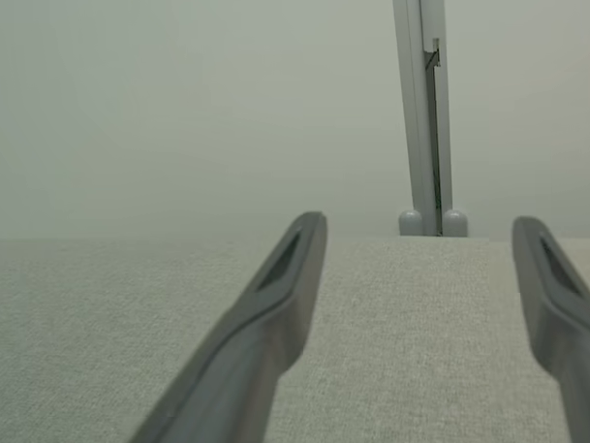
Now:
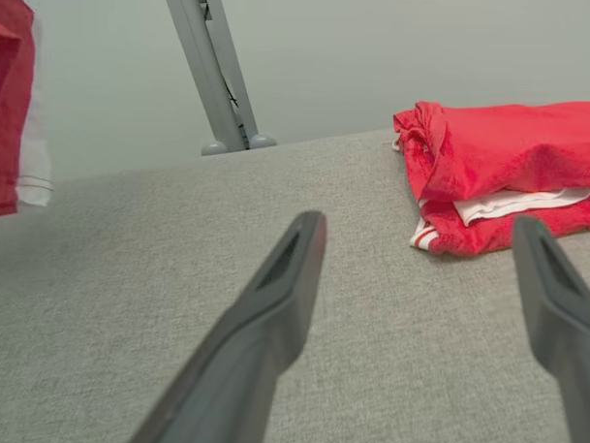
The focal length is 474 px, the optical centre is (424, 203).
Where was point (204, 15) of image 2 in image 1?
[429, 102]
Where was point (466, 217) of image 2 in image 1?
out of view
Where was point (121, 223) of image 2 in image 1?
[370, 301]
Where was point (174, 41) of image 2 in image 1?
[399, 121]
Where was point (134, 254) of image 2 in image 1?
[387, 339]
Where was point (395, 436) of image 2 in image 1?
out of view
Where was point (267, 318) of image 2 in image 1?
on the gripper
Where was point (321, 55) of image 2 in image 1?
[526, 147]
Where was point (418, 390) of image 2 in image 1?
out of view
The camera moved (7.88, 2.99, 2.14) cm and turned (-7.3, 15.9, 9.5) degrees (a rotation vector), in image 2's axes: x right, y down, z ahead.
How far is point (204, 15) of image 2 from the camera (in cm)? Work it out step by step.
In image 1: (429, 102)
Lens distortion: small
With the camera's turn undone = (429, 102) rotated by (7.3, -15.9, -9.5) degrees = (269, 43)
Disparity in x = 269 - 204 = 65 px
Pixels from centre = 269 - 424 = -155 px
Depth = (focal length * move right - pixels from centre * move ahead) / disparity = (474 * 7.88 - (-155) * 2.14) / 65 = (3735.12 - (-331.7)) / 65 = 4066.82 / 65 = 62.6 cm
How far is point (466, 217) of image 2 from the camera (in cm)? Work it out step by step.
In image 1: out of view, so can't triangulate
Depth ≈ 27.3 cm
